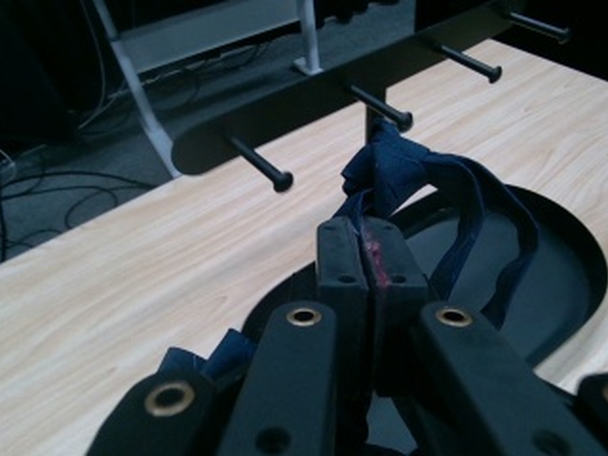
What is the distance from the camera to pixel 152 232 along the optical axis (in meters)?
0.408

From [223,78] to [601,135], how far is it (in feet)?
5.691

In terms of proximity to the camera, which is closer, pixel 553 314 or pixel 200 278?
pixel 553 314

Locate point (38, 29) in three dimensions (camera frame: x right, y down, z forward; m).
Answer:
(-0.982, -0.736, 1.528)

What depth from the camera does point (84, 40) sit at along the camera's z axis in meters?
1.628

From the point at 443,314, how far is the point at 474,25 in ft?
0.733

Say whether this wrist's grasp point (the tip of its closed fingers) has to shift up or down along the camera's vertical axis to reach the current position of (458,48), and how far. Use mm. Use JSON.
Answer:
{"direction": "up", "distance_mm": 112}

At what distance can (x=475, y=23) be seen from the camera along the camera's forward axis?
0.235 meters

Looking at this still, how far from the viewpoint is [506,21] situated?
10.10 inches

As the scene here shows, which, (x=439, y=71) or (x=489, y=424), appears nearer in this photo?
(x=489, y=424)

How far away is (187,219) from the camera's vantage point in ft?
1.363

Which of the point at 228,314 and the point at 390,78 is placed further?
the point at 228,314

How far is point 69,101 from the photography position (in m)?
1.726

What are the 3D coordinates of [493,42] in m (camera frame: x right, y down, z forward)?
(0.280, -0.274, 0.599)

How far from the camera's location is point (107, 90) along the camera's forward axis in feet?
5.849

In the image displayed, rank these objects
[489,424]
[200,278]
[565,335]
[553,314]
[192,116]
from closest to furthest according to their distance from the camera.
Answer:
1. [489,424]
2. [565,335]
3. [553,314]
4. [200,278]
5. [192,116]

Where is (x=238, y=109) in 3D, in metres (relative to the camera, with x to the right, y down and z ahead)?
(-0.027, -0.050, 0.172)

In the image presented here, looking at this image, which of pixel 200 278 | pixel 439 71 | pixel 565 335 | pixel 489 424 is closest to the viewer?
pixel 489 424

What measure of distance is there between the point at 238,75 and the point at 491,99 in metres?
1.620

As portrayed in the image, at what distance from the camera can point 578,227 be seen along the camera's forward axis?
0.325 metres

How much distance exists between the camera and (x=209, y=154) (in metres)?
0.175

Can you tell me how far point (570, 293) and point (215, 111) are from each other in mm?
1627

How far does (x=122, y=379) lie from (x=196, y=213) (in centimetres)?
17.1

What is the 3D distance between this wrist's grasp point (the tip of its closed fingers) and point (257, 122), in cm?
9.3

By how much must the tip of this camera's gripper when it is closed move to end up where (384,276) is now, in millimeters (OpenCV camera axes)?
(3, 3, -31)

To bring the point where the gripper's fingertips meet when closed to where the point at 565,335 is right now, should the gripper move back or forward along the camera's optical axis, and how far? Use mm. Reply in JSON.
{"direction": "forward", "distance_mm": 171}

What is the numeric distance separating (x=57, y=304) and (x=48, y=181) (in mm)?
1380
